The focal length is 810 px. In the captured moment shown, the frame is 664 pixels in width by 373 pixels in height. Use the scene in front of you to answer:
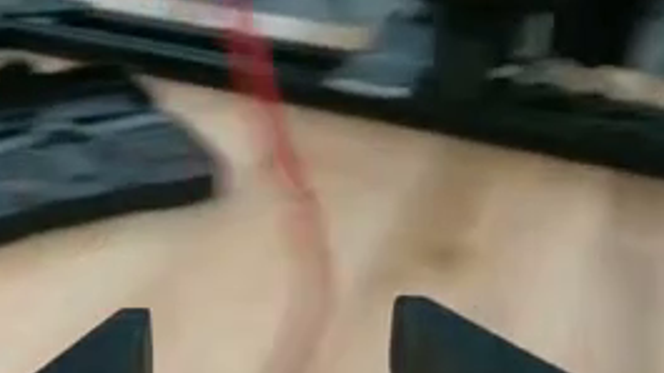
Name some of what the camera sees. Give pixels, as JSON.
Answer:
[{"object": "wire", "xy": [254, 63]}]

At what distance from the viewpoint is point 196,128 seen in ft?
1.74

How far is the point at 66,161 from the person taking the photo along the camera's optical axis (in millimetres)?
435

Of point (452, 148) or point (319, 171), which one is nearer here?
point (319, 171)

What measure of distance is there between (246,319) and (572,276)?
164 mm

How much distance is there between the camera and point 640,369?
0.36 m

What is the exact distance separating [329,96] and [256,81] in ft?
0.18

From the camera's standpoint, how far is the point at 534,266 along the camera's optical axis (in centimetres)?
42.1

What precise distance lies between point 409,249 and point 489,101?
162 mm

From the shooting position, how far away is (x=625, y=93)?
0.62m

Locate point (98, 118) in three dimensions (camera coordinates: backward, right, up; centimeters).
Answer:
(-49.2, -14.6, 4.2)

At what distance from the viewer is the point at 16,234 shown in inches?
15.51

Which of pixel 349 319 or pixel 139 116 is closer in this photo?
pixel 349 319

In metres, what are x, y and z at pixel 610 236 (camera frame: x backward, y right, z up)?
(-0.455, 0.143, -0.027)

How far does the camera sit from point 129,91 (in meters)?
0.55

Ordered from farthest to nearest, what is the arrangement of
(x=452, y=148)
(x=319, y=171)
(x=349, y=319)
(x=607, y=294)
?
1. (x=452, y=148)
2. (x=319, y=171)
3. (x=607, y=294)
4. (x=349, y=319)

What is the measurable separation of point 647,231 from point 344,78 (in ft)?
0.70

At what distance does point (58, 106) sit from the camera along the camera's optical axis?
0.54m
